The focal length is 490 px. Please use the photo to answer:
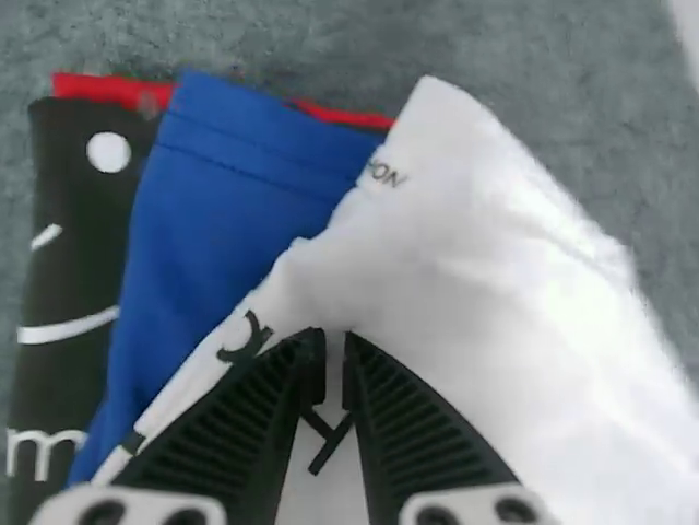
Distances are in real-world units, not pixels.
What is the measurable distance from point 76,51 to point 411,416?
0.586 ft

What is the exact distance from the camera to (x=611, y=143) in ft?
0.814

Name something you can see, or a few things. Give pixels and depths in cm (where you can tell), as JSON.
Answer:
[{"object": "blue shirt", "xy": [208, 219]}, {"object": "red shirt", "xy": [99, 86], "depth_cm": 14.4}, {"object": "black shirt", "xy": [66, 273], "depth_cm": 12.8}, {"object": "white shirt", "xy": [490, 284]}]

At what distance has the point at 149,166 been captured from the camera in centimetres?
12.4

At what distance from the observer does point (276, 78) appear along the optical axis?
0.665ft

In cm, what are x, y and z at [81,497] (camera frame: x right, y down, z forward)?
(-4.0, 3.3, 7.0)

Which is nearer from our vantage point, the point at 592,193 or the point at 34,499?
the point at 34,499

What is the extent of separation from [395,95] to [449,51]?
0.119 feet

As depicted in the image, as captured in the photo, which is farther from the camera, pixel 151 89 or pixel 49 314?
pixel 151 89

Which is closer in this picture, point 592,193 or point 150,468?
point 150,468

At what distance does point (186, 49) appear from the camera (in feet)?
0.635

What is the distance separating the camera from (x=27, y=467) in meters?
0.125

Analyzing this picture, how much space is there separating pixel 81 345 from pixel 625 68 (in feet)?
0.899

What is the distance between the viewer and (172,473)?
3.20 inches

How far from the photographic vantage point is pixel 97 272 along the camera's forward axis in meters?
0.130

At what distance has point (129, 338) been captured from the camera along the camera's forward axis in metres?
0.121

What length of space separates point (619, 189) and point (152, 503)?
0.811 ft

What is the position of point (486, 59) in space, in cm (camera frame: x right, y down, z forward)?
(5.9, -9.6, 23.3)
